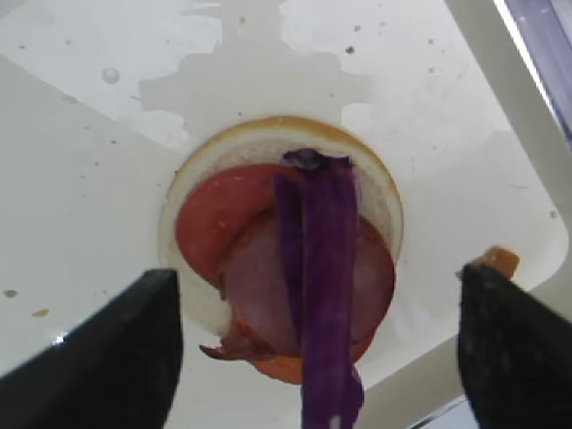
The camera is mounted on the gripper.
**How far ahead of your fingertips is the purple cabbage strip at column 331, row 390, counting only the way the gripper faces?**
About 0.043 m

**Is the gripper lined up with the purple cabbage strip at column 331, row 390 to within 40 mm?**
No

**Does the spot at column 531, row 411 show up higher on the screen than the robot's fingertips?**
No

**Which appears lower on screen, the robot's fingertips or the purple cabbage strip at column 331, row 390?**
The purple cabbage strip at column 331, row 390

